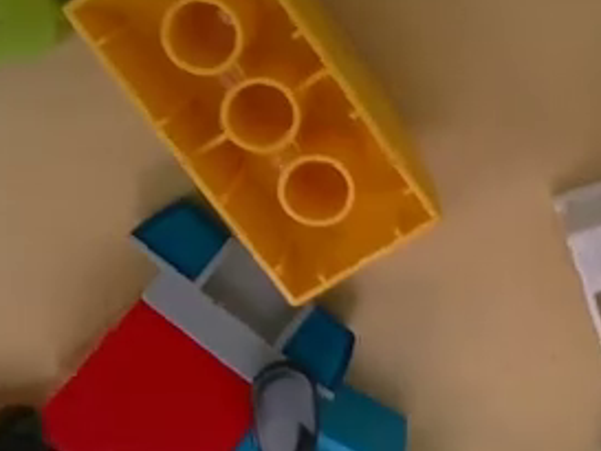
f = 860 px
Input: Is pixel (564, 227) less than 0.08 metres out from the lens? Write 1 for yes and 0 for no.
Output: 0
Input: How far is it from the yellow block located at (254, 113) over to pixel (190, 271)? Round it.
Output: 0.03 metres.
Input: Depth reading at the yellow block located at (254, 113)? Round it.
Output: 0.15 metres.
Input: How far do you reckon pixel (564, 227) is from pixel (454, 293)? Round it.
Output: 0.03 metres.
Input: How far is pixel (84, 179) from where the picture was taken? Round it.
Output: 0.18 metres.
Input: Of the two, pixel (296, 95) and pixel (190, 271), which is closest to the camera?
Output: Pixel (296, 95).
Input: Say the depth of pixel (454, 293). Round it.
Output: 0.18 metres.
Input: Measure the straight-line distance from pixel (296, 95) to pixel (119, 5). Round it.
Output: 0.03 metres.
